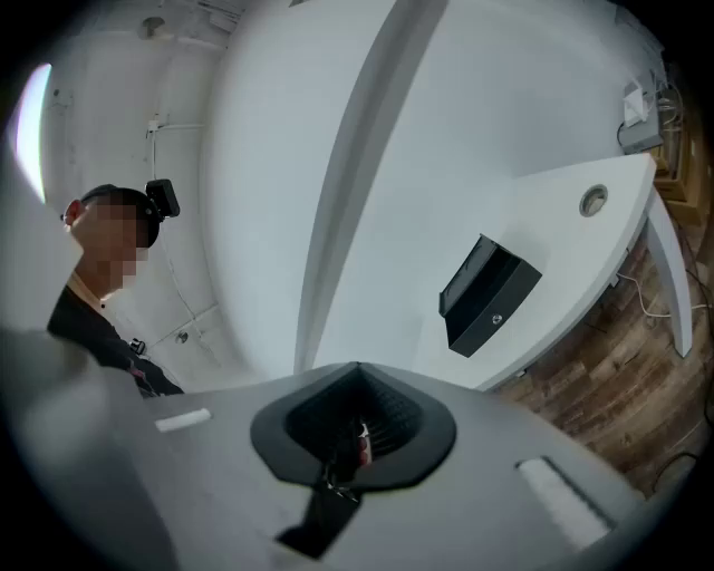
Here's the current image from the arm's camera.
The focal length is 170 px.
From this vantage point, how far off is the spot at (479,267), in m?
0.362m
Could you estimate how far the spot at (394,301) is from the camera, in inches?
36.5in
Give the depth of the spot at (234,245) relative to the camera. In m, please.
1.203m
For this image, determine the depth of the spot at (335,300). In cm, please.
111.0cm
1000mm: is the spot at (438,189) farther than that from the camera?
no
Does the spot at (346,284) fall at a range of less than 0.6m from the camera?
no
